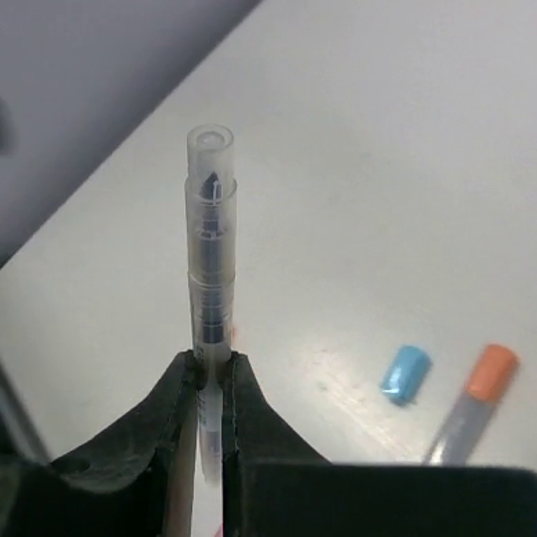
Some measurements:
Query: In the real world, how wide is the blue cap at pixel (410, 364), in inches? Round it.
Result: Just about 1 inch.
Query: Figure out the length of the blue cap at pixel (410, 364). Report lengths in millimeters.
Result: Best guess, 46 millimeters.
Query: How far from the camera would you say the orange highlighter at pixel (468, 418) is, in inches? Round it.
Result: 15 inches.
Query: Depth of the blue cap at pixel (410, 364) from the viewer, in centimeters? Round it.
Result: Close to 42 centimeters.
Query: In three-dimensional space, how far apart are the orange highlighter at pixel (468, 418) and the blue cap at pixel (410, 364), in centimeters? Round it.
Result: Best guess: 6 centimeters.
